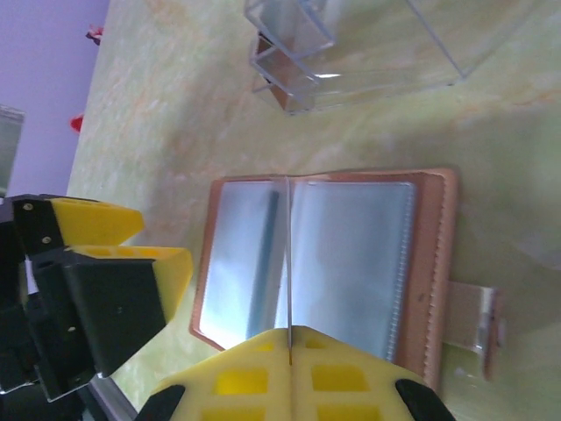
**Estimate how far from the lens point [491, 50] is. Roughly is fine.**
I'd estimate 13 cm.

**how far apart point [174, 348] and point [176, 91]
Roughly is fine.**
23 cm

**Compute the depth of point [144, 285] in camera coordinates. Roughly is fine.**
Looks like 16 cm.

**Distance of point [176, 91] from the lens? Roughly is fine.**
Looks like 32 cm.

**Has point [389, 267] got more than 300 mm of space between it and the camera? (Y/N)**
N

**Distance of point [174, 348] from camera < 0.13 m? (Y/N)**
N

